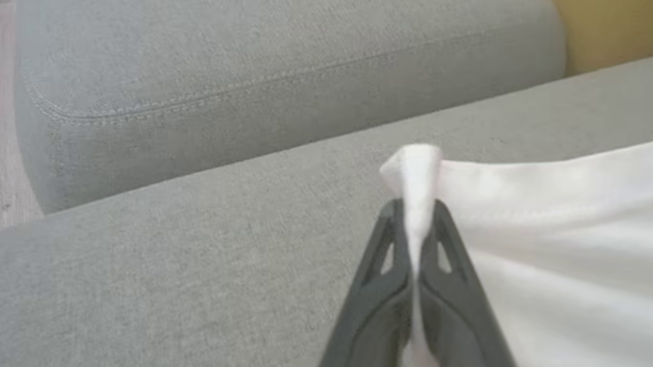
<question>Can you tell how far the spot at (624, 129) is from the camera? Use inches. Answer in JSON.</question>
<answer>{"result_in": 11.3}</answer>
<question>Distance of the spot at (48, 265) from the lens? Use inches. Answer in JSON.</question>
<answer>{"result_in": 10.1}</answer>
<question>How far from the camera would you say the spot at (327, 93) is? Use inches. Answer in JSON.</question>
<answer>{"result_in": 16.5}</answer>
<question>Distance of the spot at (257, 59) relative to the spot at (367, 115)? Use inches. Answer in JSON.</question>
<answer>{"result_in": 4.2}</answer>
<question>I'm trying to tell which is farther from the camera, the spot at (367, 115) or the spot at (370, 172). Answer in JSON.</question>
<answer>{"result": "spot at (367, 115)"}</answer>
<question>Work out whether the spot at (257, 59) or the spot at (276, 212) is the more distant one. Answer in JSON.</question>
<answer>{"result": "spot at (257, 59)"}</answer>
